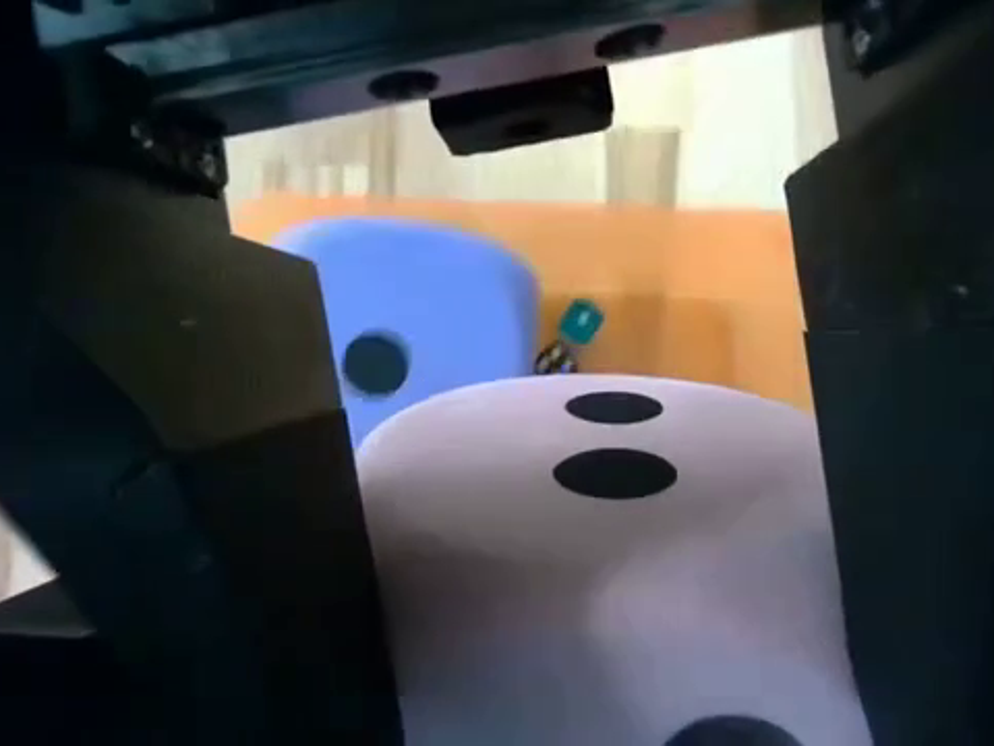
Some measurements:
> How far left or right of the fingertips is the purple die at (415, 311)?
left 4 centimeters
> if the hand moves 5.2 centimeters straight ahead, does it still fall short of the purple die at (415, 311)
yes
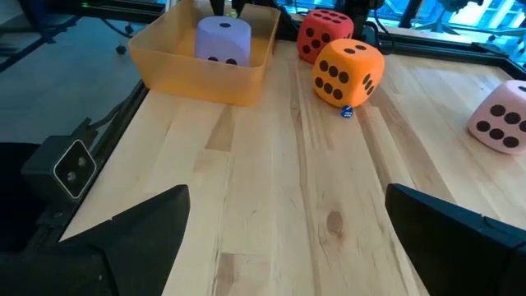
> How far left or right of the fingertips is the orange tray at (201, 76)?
left 10 centimeters
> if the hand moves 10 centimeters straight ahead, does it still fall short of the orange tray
yes
